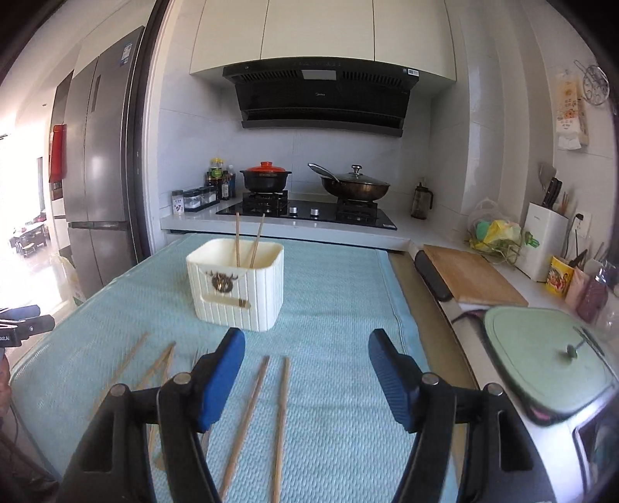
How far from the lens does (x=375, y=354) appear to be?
10.3 centimetres

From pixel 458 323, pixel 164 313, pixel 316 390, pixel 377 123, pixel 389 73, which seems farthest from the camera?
pixel 377 123

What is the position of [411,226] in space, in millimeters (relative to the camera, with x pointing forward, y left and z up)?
(973, -472, 184)

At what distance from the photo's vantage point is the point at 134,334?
0.357m

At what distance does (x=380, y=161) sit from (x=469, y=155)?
1.909 feet

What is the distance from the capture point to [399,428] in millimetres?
240

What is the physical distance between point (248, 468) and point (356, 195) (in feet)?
3.151

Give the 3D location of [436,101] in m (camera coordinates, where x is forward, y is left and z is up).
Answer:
(0.900, -0.706, 0.891)

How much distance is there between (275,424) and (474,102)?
3.801 ft

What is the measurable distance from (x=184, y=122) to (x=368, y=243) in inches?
40.64

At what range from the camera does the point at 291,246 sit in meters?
0.802

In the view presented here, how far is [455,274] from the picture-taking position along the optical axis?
0.480 m

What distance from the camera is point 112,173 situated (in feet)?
2.554

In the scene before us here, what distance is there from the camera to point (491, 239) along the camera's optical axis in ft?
2.053

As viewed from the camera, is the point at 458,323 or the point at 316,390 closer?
the point at 316,390

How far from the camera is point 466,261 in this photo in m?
0.567

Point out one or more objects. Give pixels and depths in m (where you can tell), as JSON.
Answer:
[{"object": "green lid", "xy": [542, 355]}, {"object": "cutting board", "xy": [468, 274], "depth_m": 0.486}]
